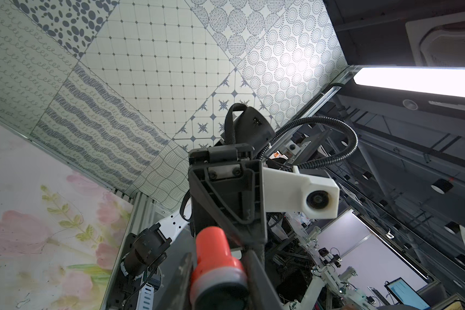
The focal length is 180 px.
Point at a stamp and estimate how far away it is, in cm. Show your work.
Pixel: (215, 265)
Endpoints: (191, 274), (246, 276)
Apparent span = sqrt((246 - 191)^2 + (276 - 274)^2) = 55 px
Real span ≈ 2.4 cm
Depth = focal length * real span / apparent span = 180 * 2.4 / 55 = 7.9 cm
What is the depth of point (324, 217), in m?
0.174
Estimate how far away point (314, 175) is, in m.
0.194
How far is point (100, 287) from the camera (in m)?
0.434
